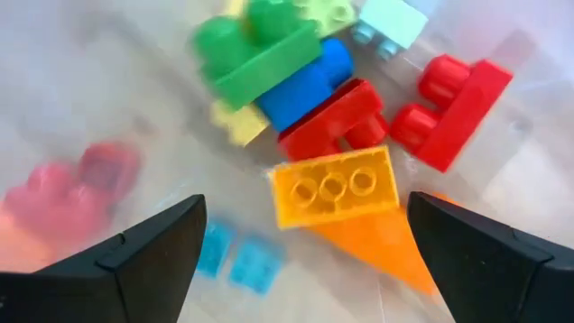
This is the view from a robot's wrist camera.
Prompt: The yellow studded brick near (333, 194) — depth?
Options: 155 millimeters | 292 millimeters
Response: 155 millimeters

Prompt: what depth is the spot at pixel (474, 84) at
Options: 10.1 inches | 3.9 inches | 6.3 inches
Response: 6.3 inches

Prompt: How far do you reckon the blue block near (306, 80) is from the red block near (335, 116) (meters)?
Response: 0.026 meters.

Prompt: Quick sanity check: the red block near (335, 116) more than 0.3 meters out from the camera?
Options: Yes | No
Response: No

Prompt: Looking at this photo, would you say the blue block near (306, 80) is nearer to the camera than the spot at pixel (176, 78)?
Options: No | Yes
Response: Yes

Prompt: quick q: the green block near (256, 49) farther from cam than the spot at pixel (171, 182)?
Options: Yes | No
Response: No

